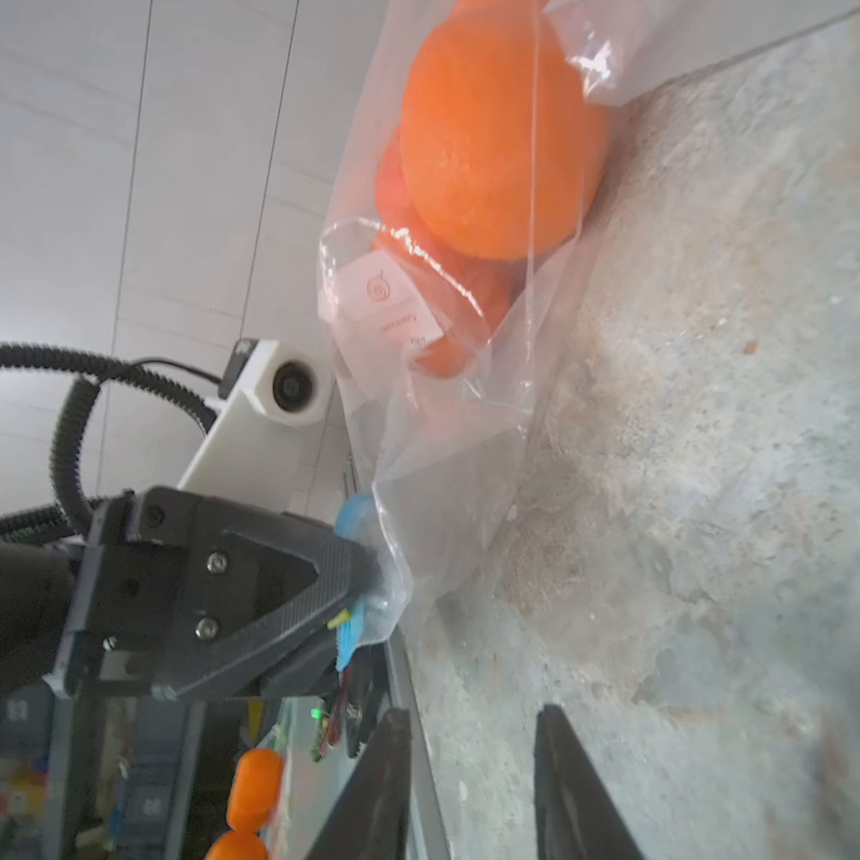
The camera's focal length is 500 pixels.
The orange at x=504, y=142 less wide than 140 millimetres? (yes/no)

yes

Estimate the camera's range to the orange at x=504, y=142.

In this image, the depth of the orange at x=504, y=142 is roughly 17.1 centimetres.

